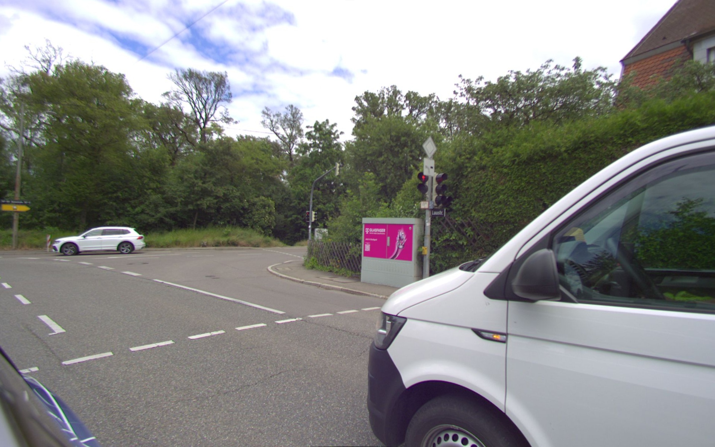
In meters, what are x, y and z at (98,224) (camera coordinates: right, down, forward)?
(-20.75, 0.18, 30.43)

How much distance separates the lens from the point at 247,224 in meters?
34.1

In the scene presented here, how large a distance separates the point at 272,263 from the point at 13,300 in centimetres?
1207

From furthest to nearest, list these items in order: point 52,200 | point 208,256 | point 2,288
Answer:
point 52,200 → point 208,256 → point 2,288

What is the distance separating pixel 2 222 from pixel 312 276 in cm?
2814

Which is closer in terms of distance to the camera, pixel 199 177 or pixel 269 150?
pixel 199 177

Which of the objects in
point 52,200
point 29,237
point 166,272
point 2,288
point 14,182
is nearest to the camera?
point 2,288

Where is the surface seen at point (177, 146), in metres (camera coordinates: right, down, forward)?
(-26.76, -11.25, 56.88)

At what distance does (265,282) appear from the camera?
11.7 m

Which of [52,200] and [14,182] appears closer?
[52,200]

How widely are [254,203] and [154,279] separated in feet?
76.2

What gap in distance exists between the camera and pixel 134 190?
3057 cm

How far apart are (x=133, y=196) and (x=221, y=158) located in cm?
765

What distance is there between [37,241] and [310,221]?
20.8 metres

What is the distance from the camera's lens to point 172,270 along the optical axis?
1441 centimetres

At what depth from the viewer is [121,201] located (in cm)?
3085

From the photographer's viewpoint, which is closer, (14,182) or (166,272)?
(166,272)

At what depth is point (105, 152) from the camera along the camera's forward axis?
28.5 metres

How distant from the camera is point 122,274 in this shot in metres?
12.8

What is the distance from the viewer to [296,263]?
18.5 meters

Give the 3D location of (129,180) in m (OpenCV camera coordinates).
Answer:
(-18.45, -3.34, 30.77)

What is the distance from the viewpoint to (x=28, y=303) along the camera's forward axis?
24.3 ft

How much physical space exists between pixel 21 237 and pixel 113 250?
809cm
